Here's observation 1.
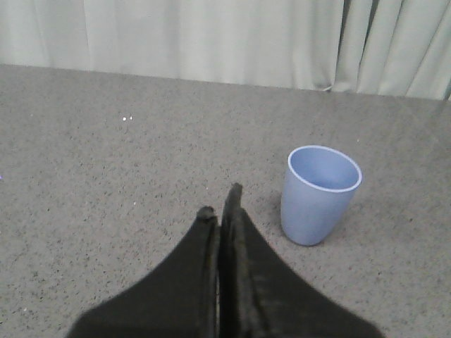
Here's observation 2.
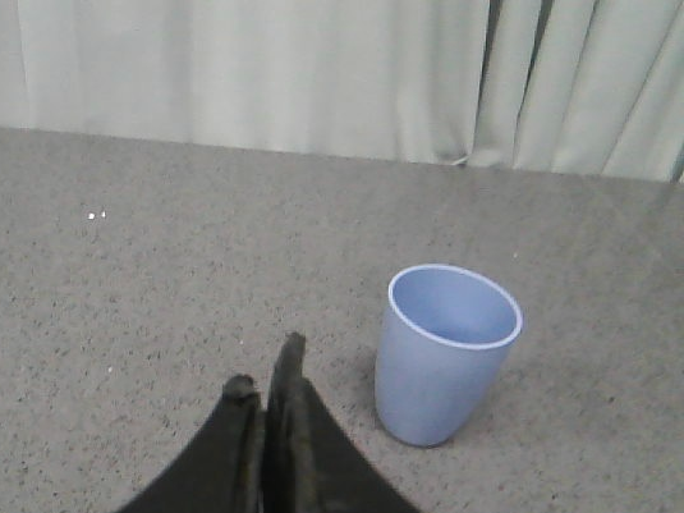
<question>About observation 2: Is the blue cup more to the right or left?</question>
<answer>right</answer>
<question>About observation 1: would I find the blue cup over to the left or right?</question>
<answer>right</answer>
